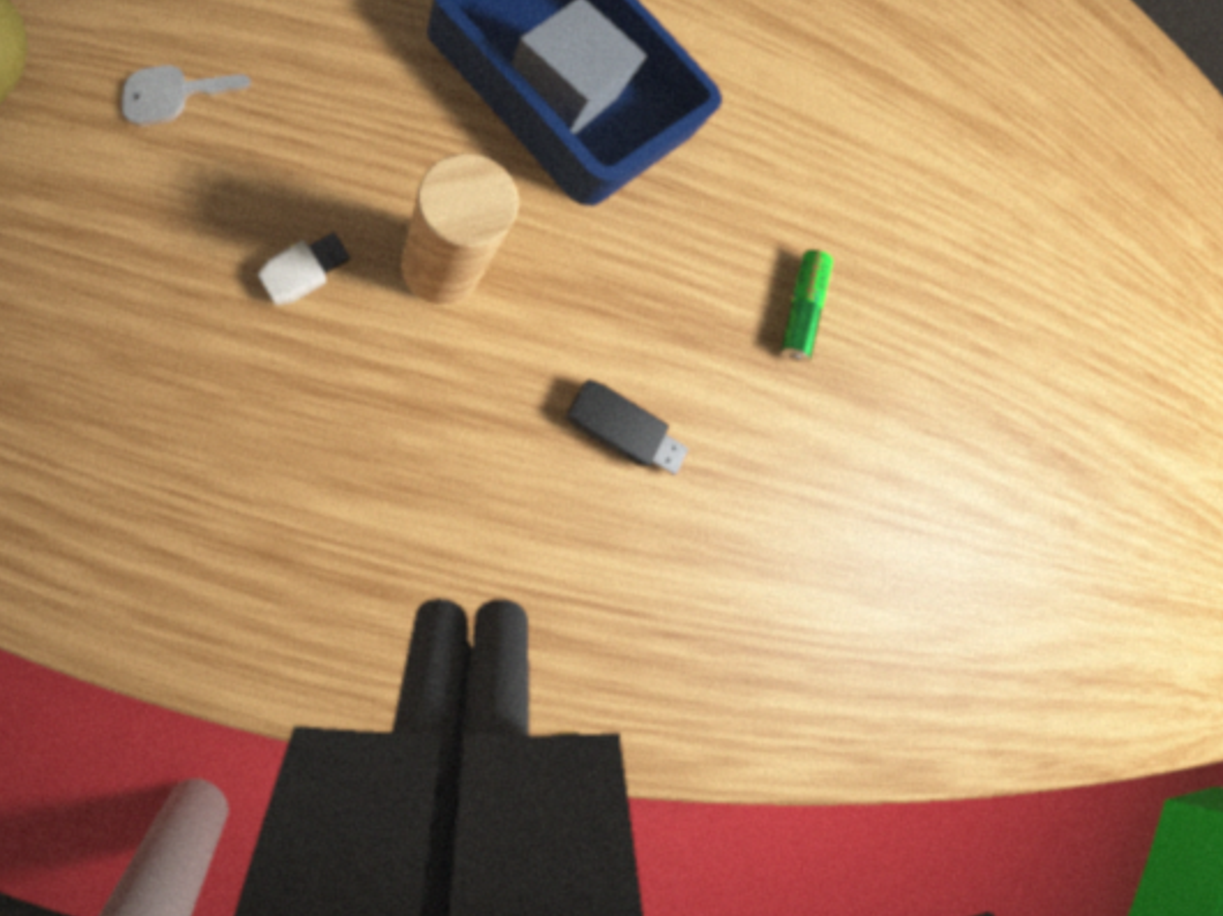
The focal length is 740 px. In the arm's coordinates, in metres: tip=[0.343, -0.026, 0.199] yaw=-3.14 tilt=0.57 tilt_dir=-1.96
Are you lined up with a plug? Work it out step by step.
Plug: at (624, 428)
Where the gripper would land: (406, 570)
Gap right in the picture ≈ 0.080 m
Gap up in the picture ≈ 0.052 m
Picture right, in the arm's axes = (cos(yaw), sin(yaw)) = (cos(-3.14), sin(-3.14)) = (-1.000, -0.002)
Picture up, in the arm's axes = (-sin(yaw), cos(yaw)) = (0.002, -1.000)
Move = gap right × picture right + gap up × picture up = 0.080 × (-1.000, -0.002) + 0.052 × (0.002, -1.000) = (-0.080, -0.052) m
Target = tip + move = (0.343, -0.026) + (-0.080, -0.052) = (0.263, -0.078) m
Distance to move = √((-0.080)² + (-0.052)²) = 0.095 m
Lined up (within 0.02 m)? 0.095 ≥ 0.02, so no
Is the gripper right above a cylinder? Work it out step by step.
Cylinder: at (458, 227)
Where the gripper would land: (406, 570)
Gap right in the picture ≈ 0.008 m
Gap up in the picture ≈ 0.104 m
Picture right, in the arm's axes = (cos(yaw), sin(yaw)) = (cos(-3.14), sin(-3.14)) = (-1.000, -0.002)
Picture up, in the arm's axes = (-sin(yaw), cos(yaw)) = (0.002, -1.000)
Move = gap right × picture right + gap up × picture up = 0.008 × (-1.000, -0.002) + 0.104 × (0.002, -1.000) = (-0.008, -0.104) m
Target = tip + move = (0.343, -0.026) + (-0.008, -0.104) = (0.335, -0.130) m
Distance to move = √((-0.008)² + (-0.104)²) = 0.104 m
Lined up (within 0.02 m)? 0.104 ≥ 0.02, so no
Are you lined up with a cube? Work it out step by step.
Cube: at (578, 63)
Where the gripper would land: (406, 570)
Gap right in the picture ≈ 0.055 m
Gap up in the picture ≈ 0.187 m
Picture right, in the arm's axes = (cos(yaw), sin(yaw)) = (cos(-3.14), sin(-3.14)) = (-1.000, -0.002)
Picture up, in the arm's axes = (-sin(yaw), cos(yaw)) = (0.002, -1.000)
Move = gap right × picture right + gap up × picture up = 0.055 × (-1.000, -0.002) + 0.187 × (0.002, -1.000) = (-0.055, -0.187) m
Target = tip + move = (0.343, -0.026) + (-0.055, -0.187) = (0.288, -0.213) m
Distance to move = √((-0.055)² + (-0.187)²) = 0.195 m
Lined up (within 0.02 m)? 0.195 ≥ 0.02, so no
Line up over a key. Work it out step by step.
Key: at (169, 93)
Where the gripper would land: (406, 570)
Gap right in the picture ≈ -0.105 m
Gap up in the picture ≈ 0.182 m
Picture right, in the arm's axes = (cos(yaw), sin(yaw)) = (cos(-3.14), sin(-3.14)) = (-1.000, -0.002)
Picture up, in the arm's axes = (-sin(yaw), cos(yaw)) = (0.002, -1.000)
Move = gap right × picture right + gap up × picture up = -0.105 × (-1.000, -0.002) + 0.182 × (0.002, -1.000) = (0.105, -0.182) m
Target = tip + move = (0.343, -0.026) + (0.105, -0.182) = (0.448, -0.208) m
Distance to move = √(0.105² + (-0.182)²) = 0.210 m
Lined up to begin with (within 0.02 m)? 0.210 ≥ 0.02, so no
